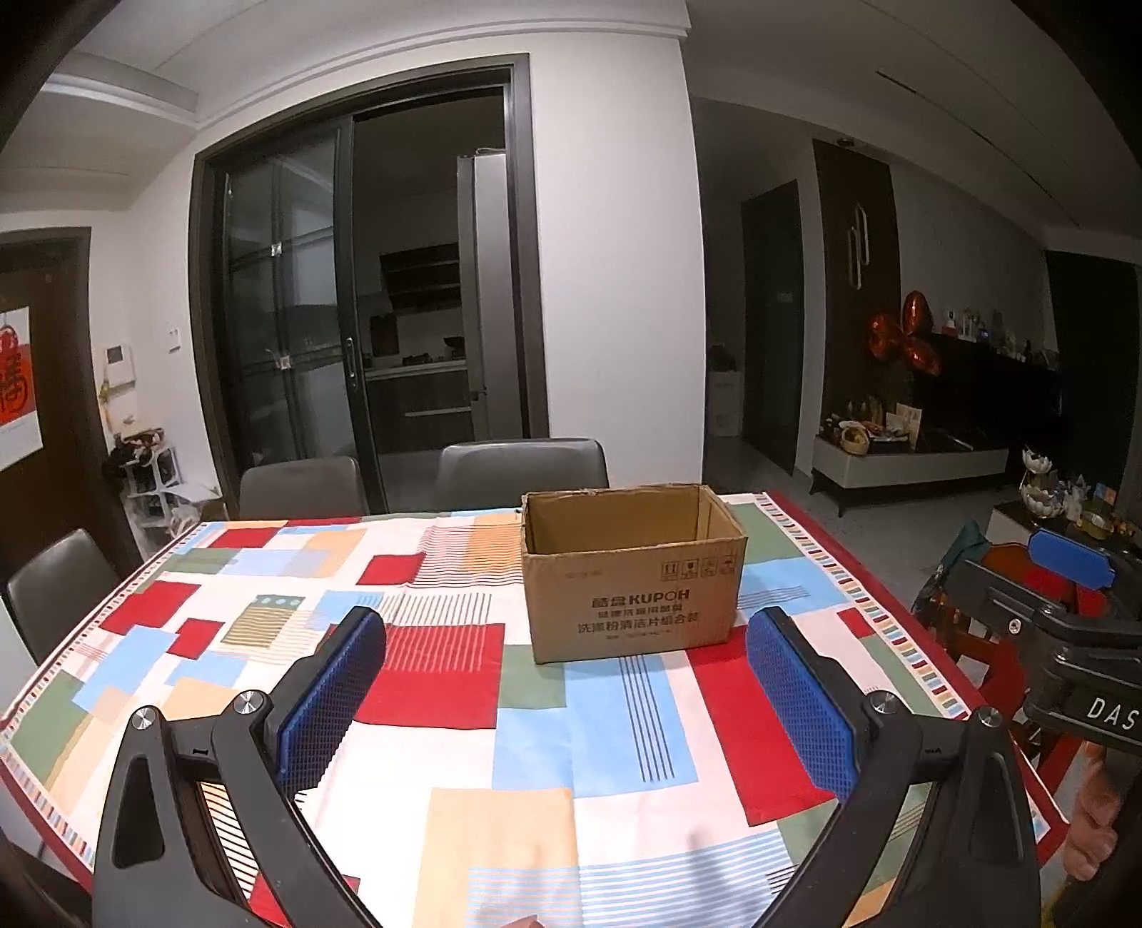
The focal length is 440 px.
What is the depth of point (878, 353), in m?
2.115
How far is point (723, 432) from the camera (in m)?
3.680
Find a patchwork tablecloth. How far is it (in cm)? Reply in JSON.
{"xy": [457, 722], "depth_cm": 39.1}
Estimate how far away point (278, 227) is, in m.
1.304
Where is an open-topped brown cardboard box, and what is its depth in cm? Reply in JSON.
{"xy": [629, 600], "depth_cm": 43.6}
